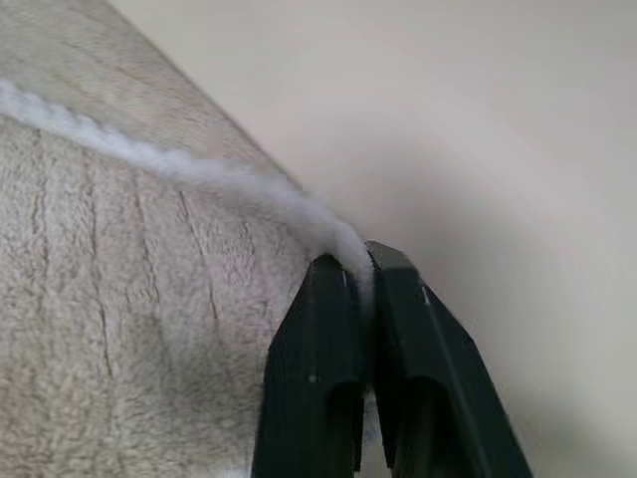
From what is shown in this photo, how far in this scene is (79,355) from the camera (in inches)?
3.14

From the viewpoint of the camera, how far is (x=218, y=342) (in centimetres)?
8.7

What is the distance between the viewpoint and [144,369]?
0.267 feet

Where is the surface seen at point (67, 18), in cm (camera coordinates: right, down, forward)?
(-8.1, -7.2, 12.7)

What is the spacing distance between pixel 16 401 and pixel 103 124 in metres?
0.069

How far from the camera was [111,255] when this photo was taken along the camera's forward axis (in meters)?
0.090

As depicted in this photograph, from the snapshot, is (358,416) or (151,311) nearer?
(358,416)

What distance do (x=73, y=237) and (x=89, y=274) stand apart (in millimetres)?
10

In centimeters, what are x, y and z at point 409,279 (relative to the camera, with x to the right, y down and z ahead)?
(1.7, 0.7, 7.1)

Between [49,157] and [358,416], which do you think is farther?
[49,157]

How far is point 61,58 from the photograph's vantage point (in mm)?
116

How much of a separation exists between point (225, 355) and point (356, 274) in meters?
0.035

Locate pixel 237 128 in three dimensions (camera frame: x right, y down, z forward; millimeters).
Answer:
(-22, -31, 112)

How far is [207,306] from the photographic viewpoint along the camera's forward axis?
0.090 m

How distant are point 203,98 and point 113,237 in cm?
5.1

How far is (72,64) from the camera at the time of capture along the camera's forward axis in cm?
11.5

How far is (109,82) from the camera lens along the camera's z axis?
11.4 cm

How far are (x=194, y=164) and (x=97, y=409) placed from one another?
2.38 inches

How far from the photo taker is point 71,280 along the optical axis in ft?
0.281
